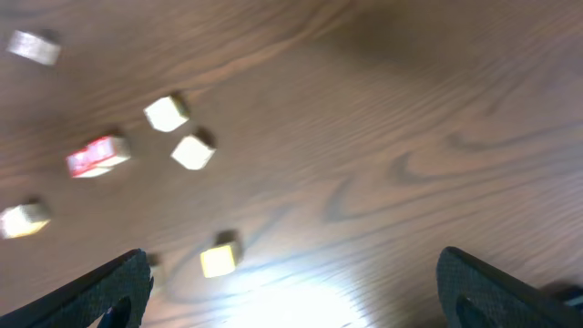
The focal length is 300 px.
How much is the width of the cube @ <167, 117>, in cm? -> Roughly 4.5 centimeters.
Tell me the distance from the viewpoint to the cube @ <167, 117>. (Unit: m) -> Roughly 0.364 meters.
